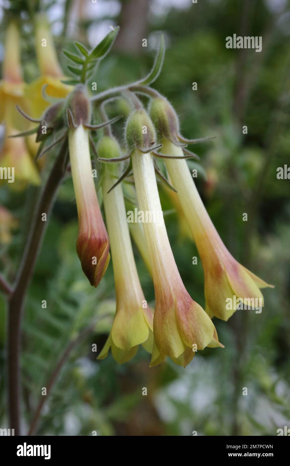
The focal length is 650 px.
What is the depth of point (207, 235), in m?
0.118
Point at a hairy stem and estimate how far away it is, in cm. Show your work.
Pixel: (24, 285)
Opposite edges: (15, 432), (64, 146)
Size in pixels = sqrt((64 - 15)**2 + (432 - 146)**2) = 290 px
Real size ~ 5.8 cm
Distance = focal length * real size / size in pixels = 650 * 5.8 / 290 = 13.0 cm
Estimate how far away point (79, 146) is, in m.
0.116
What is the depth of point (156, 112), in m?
0.125
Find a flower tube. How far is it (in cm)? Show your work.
Pixel: (167, 280)
Opposite edges: (134, 114), (186, 364)
Size in pixels = sqrt((186 - 134)**2 + (364 - 114)**2) = 255 px
Real size ~ 4.2 cm
Distance = focal length * real size / size in pixels = 650 * 4.2 / 255 = 10.7 cm
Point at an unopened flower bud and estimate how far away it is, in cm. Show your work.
Pixel: (88, 210)
Opposite edges: (78, 125), (97, 284)
Size in pixels = sqrt((97 - 78)**2 + (284 - 125)**2) = 160 px
Real size ~ 2.7 cm
Distance = focal length * real size / size in pixels = 650 * 2.7 / 160 = 11.0 cm
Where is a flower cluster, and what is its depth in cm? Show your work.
Pixel: (151, 238)
Opposite edges: (77, 42), (191, 359)
Size in pixels = sqrt((191 - 77)**2 + (359 - 42)**2) = 337 px
Real size ~ 6.0 cm
Distance = focal length * real size / size in pixels = 650 * 6.0 / 337 = 11.6 cm
